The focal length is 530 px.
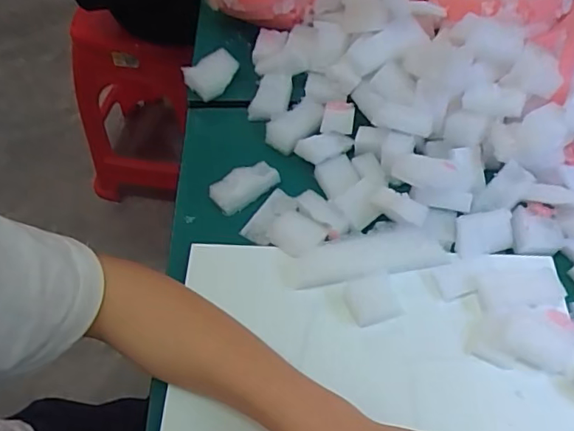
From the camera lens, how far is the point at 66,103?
1582 mm

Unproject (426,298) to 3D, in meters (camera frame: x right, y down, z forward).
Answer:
(0.109, 0.065, 0.411)

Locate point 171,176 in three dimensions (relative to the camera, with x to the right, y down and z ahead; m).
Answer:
(-0.277, -0.093, 1.264)

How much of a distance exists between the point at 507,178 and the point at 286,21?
0.297 metres

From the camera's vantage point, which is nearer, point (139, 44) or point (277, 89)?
point (277, 89)

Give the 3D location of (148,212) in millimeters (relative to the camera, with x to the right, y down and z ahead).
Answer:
(-378, -7, 1441)

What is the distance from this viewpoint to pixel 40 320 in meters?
0.323

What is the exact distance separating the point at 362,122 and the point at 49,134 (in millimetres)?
1296

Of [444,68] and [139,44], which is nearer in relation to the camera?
[444,68]

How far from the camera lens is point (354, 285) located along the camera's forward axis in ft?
1.356

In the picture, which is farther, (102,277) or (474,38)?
(474,38)

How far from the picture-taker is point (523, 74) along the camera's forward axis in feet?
1.547

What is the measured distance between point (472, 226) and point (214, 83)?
0.956ft

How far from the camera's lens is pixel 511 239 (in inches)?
17.16

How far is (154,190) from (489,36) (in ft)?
3.314

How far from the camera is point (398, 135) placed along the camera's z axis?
476 millimetres

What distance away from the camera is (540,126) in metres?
0.436

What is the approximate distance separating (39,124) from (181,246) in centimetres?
131.5

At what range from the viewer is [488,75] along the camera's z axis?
46.3 cm

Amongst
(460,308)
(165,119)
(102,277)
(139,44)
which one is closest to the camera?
(102,277)

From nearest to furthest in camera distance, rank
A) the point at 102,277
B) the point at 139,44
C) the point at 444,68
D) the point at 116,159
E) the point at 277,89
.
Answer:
the point at 102,277 → the point at 444,68 → the point at 277,89 → the point at 139,44 → the point at 116,159

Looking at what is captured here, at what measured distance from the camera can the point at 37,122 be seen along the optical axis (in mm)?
1563

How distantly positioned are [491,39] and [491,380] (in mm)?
294
